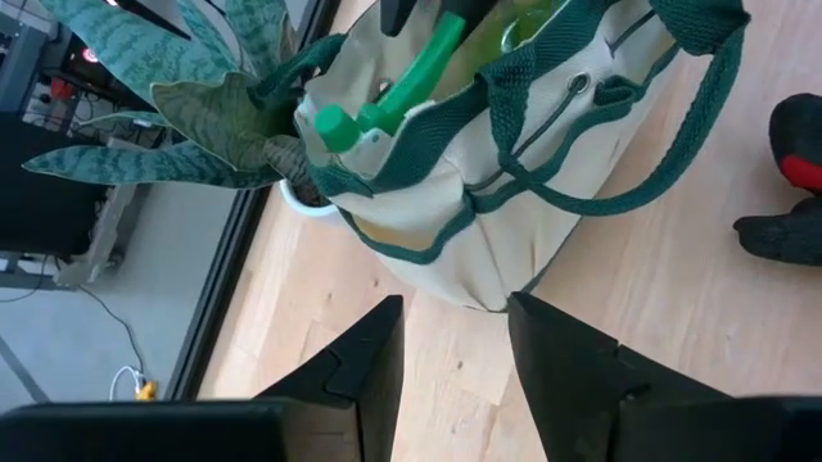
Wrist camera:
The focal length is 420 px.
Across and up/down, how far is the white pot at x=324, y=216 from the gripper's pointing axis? Left 7.8 cm, down 3.8 cm.
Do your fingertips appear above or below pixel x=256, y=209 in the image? Below.
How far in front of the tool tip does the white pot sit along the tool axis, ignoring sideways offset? 20.0 cm.
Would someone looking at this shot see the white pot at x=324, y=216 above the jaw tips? Yes.
